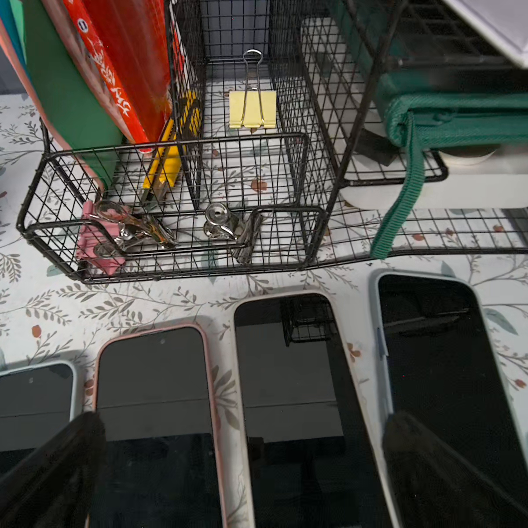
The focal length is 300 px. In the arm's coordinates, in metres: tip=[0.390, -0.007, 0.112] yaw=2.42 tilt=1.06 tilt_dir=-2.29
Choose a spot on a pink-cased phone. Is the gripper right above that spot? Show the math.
Pink-cased phone: pixel (185, 325)
Spot straight below the gripper: (253, 450)
Offset right in the picture ~ -0.048 m
Offset up in the picture ~ 0.070 m
Picture right, in the arm's axes = (cos(yaw), sin(yaw)) = (cos(2.42), sin(2.42)) = (-0.751, 0.661)
Picture up, in the arm's axes = (-sin(yaw), cos(yaw)) = (-0.661, -0.751)
Move = offset right * picture right + offset up * picture up = -0.048 * (-0.751, 0.661) + 0.070 * (-0.661, -0.751) = (-0.010, -0.084) m
New position = tip + move = (0.390, -0.007) + (-0.010, -0.084) = (0.380, -0.091) m
Distance to move = sqrt((-0.010)**2 + (-0.084)**2) = 0.085 m
Lined up (within 0.02 m)? 0.085 >= 0.02, so no
